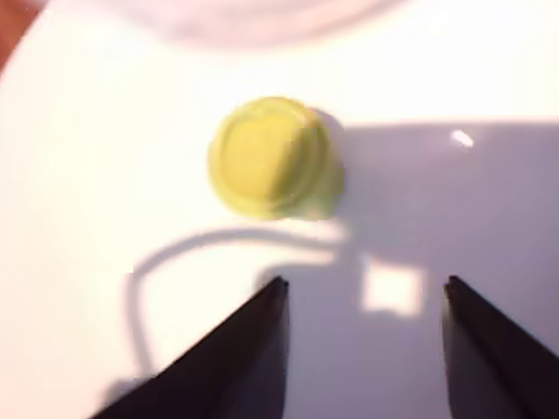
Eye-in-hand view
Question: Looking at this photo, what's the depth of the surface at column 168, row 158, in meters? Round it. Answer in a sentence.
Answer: The depth at the surface at column 168, row 158 is 0.22 meters.

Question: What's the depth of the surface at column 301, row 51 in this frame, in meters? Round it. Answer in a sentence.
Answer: The surface at column 301, row 51 has a depth from the camera of 0.21 meters.

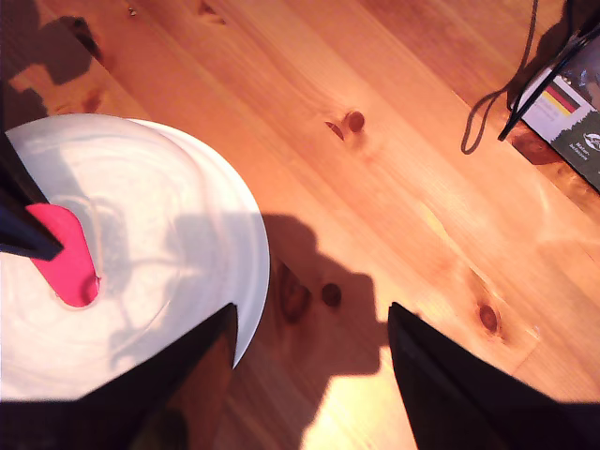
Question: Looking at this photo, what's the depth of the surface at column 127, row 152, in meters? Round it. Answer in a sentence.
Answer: The depth at the surface at column 127, row 152 is 0.27 meters.

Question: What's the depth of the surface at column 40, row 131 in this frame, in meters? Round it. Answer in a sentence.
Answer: The surface at column 40, row 131 has a depth from the camera of 0.26 meters.

